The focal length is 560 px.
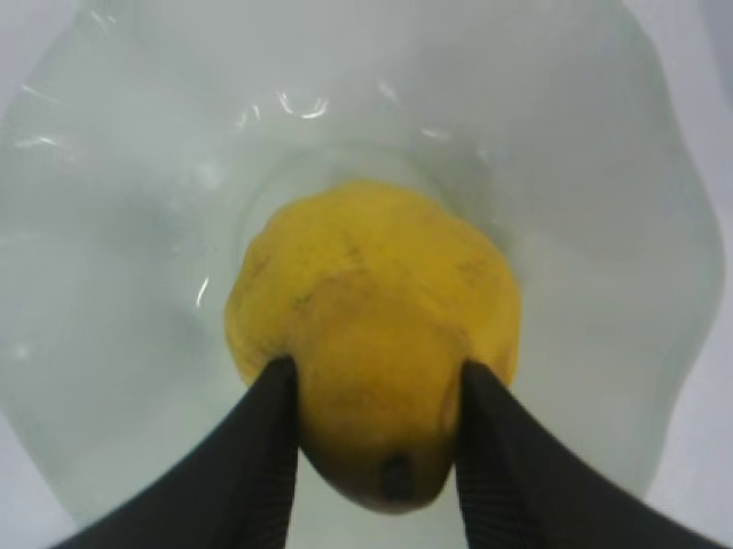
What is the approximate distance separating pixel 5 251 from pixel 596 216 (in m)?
0.201

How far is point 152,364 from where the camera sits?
211mm

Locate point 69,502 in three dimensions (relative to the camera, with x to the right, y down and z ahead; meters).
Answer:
(-0.115, 0.096, 0.220)

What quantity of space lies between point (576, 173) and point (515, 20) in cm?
6.1

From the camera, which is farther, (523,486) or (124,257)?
(124,257)

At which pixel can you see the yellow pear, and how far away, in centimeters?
(378,309), 10.3 centimeters

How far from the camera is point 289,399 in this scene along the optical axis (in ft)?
0.340

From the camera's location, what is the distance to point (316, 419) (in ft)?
0.320

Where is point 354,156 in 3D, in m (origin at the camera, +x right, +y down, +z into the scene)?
(-0.005, -0.039, 0.219)

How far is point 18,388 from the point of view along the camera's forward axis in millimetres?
212

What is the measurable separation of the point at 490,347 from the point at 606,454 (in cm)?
11.8

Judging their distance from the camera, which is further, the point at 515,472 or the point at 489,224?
the point at 489,224

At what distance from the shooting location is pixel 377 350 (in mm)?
97

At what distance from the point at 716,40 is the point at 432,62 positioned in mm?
110

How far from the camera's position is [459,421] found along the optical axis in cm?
11.0

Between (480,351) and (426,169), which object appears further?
(426,169)

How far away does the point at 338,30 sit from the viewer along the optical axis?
201 mm

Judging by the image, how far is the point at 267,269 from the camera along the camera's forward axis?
0.123 m
